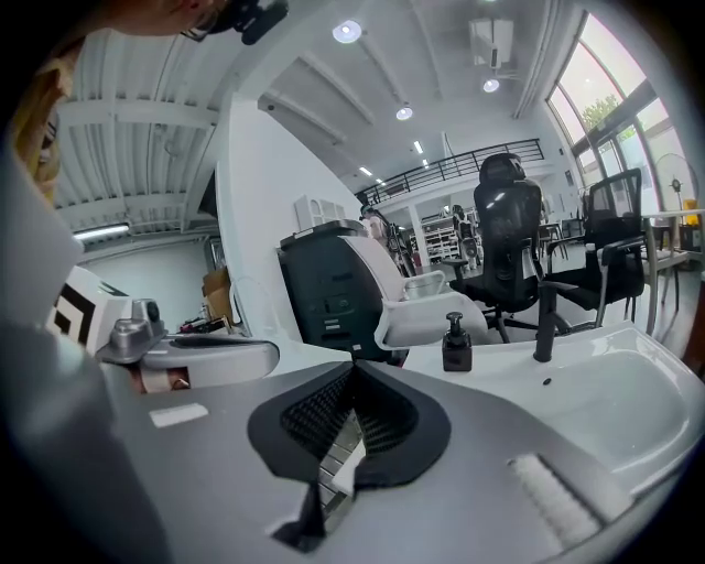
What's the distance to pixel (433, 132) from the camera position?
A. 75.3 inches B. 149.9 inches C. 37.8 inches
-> B. 149.9 inches
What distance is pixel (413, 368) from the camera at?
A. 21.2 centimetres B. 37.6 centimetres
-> B. 37.6 centimetres
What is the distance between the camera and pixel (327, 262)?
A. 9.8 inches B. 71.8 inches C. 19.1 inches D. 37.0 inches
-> D. 37.0 inches
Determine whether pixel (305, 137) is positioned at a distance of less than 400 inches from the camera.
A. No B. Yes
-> B. Yes
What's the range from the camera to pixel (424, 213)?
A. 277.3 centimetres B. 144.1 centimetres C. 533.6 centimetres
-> C. 533.6 centimetres
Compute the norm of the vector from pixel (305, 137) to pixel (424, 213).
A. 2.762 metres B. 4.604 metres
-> B. 4.604 metres
